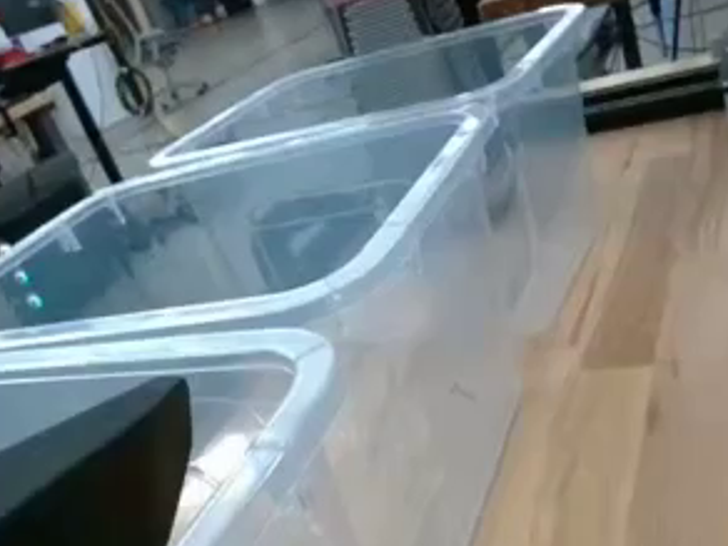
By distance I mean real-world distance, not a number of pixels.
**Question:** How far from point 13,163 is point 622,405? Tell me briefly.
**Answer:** Just about 3705 millimeters.

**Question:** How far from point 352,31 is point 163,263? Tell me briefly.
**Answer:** Just about 252 millimeters.

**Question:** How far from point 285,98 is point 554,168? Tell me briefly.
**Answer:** Just about 249 millimeters.

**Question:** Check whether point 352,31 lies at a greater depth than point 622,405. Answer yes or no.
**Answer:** Yes.

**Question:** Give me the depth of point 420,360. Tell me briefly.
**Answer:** Around 305 millimeters.

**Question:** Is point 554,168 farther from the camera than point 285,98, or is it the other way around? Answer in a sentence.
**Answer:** That's point 285,98.

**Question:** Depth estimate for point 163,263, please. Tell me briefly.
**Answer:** 499 millimeters, roughly.

